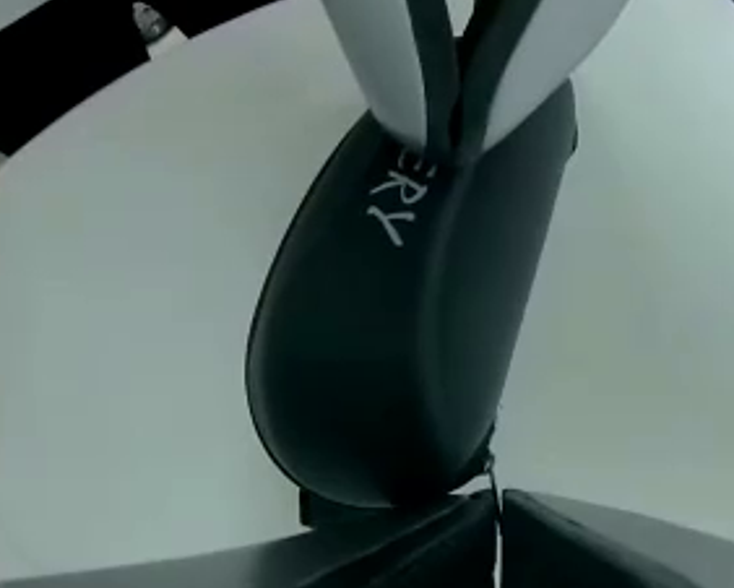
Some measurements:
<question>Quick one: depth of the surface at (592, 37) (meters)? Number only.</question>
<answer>0.064</answer>
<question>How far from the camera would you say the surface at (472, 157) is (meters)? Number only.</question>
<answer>0.099</answer>
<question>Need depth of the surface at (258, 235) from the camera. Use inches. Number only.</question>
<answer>6.6</answer>
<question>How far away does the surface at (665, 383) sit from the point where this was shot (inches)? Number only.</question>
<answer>5.5</answer>
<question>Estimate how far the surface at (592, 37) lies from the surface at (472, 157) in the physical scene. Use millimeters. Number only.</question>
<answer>43</answer>
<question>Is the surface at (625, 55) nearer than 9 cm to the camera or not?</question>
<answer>no</answer>
